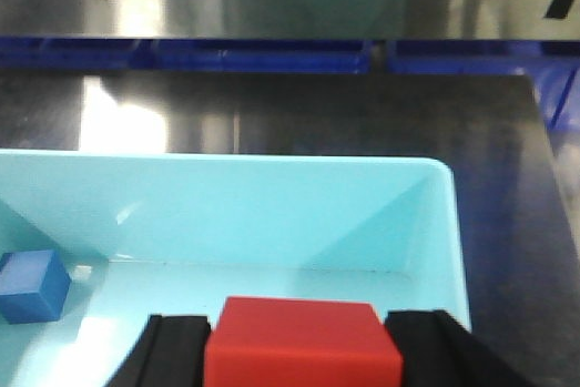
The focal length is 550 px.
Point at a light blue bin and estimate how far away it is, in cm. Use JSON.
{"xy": [155, 234], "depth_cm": 38.4}
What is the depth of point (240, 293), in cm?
38.2
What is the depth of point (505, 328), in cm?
36.0
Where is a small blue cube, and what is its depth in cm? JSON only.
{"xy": [30, 285], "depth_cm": 35.2}
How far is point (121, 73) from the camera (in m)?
0.582
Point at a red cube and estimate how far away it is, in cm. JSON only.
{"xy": [303, 373], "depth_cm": 9.2}
